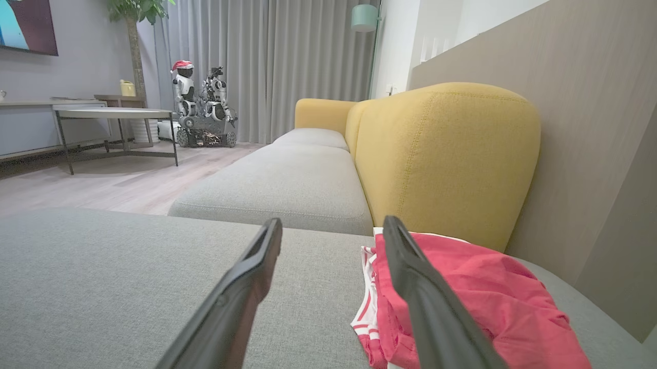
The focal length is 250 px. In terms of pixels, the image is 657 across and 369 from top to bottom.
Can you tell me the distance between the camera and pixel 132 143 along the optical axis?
278.4 centimetres

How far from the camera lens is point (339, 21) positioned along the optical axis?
3.232 metres

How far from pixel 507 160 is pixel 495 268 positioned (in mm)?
380

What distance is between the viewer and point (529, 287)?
25.1 centimetres

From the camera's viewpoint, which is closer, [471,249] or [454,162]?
[471,249]

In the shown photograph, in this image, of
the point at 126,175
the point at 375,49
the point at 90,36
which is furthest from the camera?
the point at 375,49

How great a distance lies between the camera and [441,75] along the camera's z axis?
3.908 feet

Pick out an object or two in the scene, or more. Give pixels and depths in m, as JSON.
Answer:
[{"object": "table", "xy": [113, 116], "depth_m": 1.708}]

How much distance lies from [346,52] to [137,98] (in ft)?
8.361

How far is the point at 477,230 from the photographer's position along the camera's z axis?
59.2 cm

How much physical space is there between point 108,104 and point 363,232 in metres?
3.021

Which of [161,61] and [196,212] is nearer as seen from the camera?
[196,212]

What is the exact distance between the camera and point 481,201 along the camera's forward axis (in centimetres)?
56.3

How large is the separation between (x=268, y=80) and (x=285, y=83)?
0.244 meters

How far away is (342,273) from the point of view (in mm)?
346

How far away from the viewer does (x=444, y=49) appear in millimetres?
1608

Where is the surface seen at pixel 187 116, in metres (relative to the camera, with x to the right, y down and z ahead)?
(-1.748, -1.095, 3.093)

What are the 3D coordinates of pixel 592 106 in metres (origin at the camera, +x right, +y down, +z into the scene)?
(0.493, -0.185, 0.450)
